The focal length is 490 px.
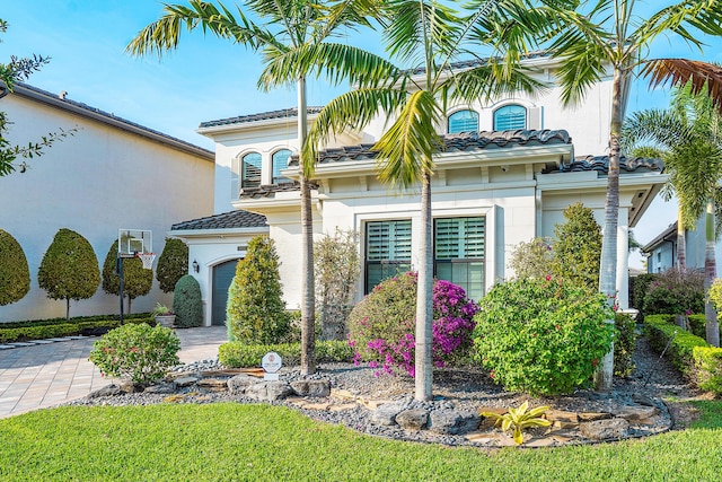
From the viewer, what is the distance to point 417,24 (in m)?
6.97

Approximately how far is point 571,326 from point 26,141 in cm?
1736

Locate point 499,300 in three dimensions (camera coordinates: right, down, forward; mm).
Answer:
(1825, 789, 6457)

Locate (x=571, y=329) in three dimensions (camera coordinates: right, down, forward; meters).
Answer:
(2.48, 1.04, 5.77)

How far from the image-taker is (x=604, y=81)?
567 inches

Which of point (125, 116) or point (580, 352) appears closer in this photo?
point (580, 352)

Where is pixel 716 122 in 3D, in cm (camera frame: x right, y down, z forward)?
(871, -290, 1196)

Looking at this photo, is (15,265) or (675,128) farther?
(15,265)

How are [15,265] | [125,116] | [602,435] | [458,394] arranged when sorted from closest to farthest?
[602,435] → [458,394] → [15,265] → [125,116]

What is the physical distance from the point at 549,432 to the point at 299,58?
583cm

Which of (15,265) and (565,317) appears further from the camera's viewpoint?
(15,265)

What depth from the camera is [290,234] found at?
1262cm

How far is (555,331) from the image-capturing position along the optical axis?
584 cm

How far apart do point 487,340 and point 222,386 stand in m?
4.30

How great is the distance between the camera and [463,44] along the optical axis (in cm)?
706

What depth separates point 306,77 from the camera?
7.98 metres

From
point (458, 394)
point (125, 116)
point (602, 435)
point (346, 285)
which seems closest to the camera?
point (602, 435)

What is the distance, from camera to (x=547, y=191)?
10.0m

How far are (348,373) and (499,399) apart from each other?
268 cm

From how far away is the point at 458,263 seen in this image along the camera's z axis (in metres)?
10.1

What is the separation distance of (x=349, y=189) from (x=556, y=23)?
5.62 meters

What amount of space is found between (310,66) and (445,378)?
17.1 feet

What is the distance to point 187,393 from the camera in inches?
301
